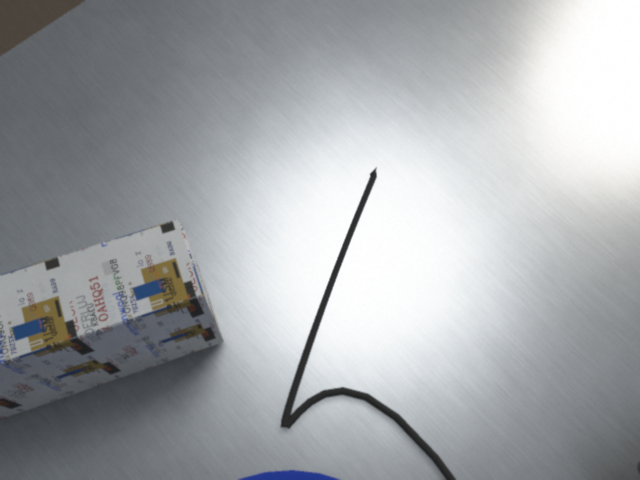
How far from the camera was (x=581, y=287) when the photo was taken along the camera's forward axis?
0.418 meters

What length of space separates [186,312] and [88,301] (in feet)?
0.144

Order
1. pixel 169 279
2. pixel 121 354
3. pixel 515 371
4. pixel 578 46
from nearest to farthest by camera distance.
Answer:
1. pixel 169 279
2. pixel 121 354
3. pixel 515 371
4. pixel 578 46

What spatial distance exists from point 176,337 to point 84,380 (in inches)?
2.31

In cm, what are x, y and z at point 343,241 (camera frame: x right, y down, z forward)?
(1.4, 0.1, 41.9)

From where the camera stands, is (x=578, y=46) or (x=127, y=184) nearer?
(x=127, y=184)

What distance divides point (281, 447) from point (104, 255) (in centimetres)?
14.8

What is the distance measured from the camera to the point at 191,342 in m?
0.373

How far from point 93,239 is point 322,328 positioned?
15.0 cm

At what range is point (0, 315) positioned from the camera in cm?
30.1

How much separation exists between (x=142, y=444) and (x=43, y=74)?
0.252 m

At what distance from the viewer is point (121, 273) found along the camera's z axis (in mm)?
310

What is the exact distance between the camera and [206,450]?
0.376 meters

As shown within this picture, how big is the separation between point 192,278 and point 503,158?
235 mm

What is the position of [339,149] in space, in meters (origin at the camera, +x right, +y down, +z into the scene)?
(0.013, -0.059, 0.445)

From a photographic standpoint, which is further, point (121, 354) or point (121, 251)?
point (121, 354)

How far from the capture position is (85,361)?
13.18 inches

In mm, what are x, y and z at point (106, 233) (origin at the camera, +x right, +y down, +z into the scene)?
(-130, -4, 419)

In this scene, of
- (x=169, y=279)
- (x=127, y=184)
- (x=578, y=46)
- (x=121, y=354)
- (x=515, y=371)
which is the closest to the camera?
(x=169, y=279)

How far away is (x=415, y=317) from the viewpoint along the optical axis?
0.407 metres

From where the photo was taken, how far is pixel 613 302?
0.415m

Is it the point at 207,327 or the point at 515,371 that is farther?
the point at 515,371

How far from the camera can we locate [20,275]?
308 mm
